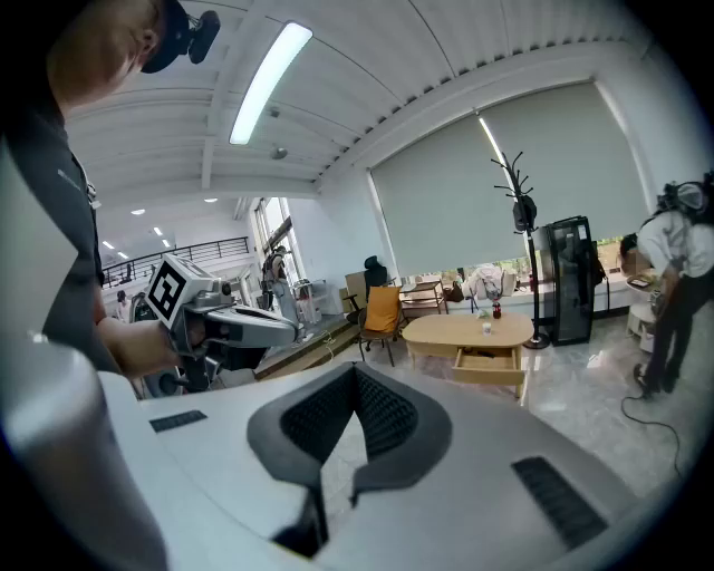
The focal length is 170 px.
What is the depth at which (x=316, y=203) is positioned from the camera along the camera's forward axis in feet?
10.415

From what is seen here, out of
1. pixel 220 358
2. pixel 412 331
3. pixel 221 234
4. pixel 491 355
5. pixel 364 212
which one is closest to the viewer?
pixel 220 358

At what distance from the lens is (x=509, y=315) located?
3.386 feet

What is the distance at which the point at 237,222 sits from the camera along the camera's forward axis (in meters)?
6.220

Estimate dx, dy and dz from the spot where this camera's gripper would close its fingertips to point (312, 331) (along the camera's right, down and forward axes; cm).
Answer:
(-75.3, 77.4, 257.5)

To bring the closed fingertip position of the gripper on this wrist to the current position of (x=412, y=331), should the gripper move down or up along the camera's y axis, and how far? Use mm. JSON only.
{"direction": "down", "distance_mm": 369}

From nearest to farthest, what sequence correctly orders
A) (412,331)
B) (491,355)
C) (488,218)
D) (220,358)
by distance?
(220,358)
(491,355)
(412,331)
(488,218)

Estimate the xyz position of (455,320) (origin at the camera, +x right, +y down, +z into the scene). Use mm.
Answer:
(817, 326, 1288)

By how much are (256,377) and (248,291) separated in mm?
5237

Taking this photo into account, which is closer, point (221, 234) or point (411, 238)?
point (411, 238)

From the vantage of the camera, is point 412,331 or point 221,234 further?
point 221,234

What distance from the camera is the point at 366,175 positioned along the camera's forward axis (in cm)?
239.5

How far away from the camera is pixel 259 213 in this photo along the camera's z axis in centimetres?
614.7

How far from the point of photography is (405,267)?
8.222ft

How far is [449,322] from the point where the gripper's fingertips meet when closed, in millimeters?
1440

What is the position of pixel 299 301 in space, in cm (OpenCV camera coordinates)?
(-113.7, 37.8, 312.3)

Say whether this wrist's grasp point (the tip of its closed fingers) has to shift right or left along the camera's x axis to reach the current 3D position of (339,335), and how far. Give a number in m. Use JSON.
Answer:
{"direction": "left", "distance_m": 0.294}

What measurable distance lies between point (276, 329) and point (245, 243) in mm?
8131

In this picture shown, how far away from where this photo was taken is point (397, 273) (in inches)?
101.96

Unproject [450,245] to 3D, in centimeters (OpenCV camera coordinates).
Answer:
(117.3, -46.4, 198.4)

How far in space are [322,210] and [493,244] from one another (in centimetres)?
285.5

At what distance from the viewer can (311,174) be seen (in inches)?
105.19

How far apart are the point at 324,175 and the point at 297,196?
2.052 ft

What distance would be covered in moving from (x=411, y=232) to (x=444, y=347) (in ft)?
5.605

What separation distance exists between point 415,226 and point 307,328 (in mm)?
2422

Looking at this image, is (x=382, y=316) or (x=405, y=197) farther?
(x=405, y=197)

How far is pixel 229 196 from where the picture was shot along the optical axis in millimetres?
1980
